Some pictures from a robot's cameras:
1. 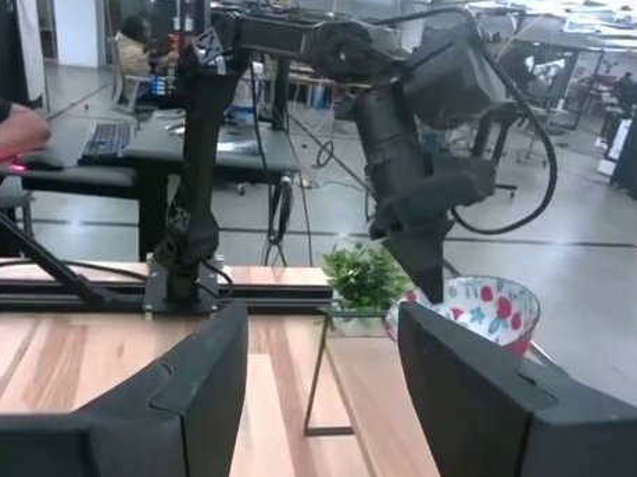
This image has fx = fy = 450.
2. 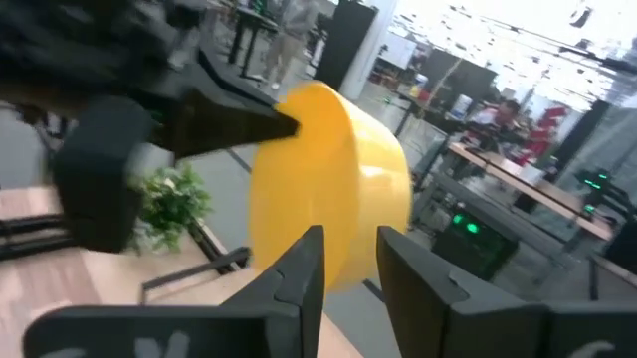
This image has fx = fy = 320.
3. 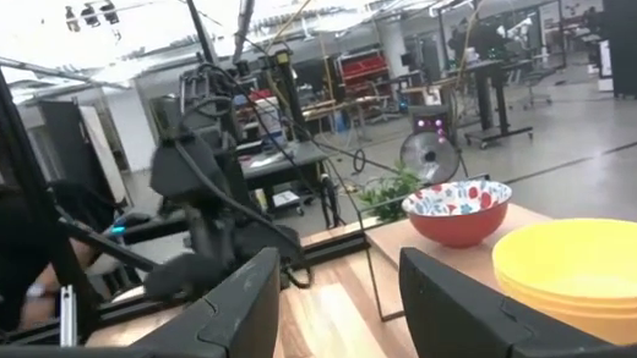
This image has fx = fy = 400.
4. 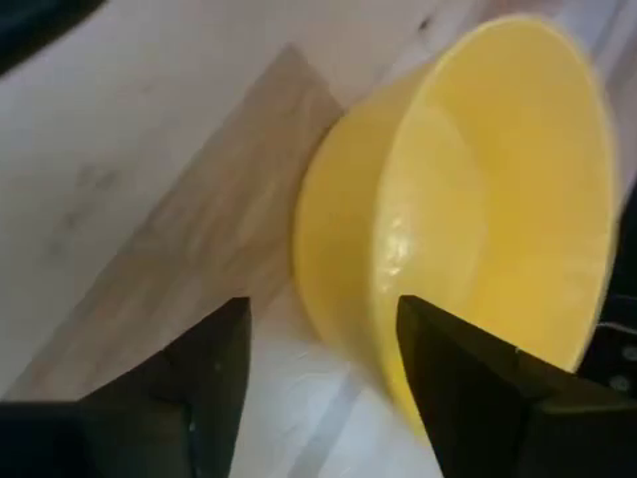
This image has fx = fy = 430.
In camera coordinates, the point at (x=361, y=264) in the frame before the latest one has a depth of 0.80 m.
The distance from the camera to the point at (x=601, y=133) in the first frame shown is 5.48 m.
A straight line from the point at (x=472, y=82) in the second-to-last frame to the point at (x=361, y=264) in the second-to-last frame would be 4.90 m long.
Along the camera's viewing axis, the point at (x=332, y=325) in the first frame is 0.51 m out.
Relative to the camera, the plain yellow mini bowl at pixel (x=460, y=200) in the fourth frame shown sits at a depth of 0.18 m.
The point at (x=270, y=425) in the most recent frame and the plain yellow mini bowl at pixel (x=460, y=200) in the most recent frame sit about 0.11 m from each other.
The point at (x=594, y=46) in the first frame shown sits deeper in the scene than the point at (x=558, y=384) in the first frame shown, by 4.93 m.
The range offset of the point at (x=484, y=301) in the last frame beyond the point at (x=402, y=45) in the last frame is 0.03 m.
